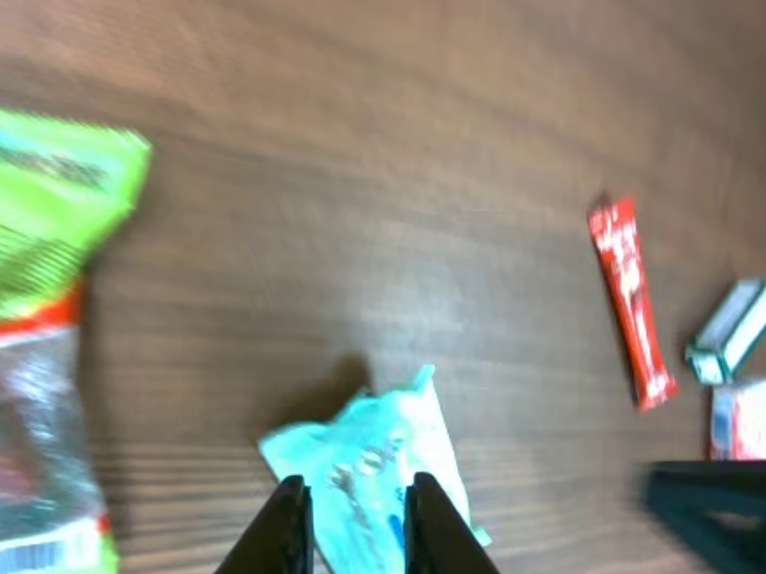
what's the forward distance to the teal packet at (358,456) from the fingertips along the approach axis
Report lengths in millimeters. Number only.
117
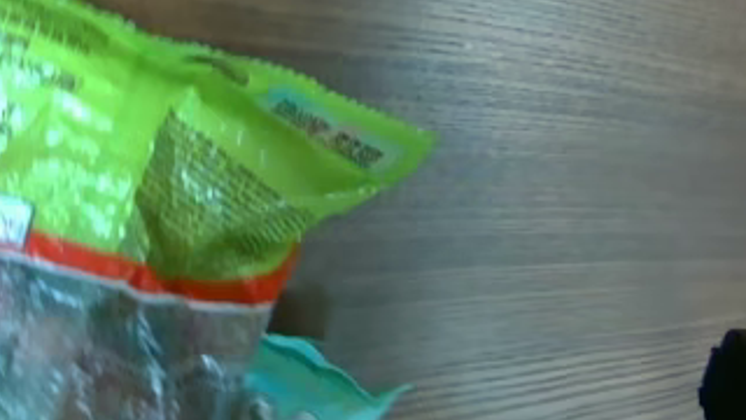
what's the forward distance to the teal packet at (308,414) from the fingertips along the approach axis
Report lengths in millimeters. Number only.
98
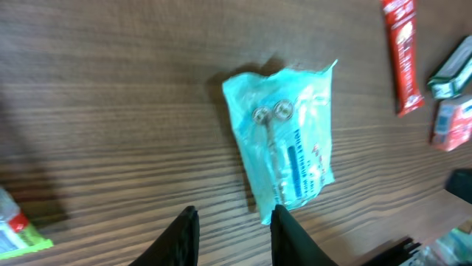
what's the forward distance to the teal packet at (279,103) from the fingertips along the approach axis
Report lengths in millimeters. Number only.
86
